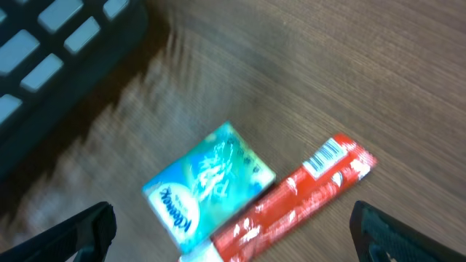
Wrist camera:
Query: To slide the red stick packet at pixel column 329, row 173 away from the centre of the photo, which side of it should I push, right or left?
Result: Left.
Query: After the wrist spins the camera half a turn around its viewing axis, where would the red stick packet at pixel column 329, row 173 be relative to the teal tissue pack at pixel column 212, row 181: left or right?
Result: Left.
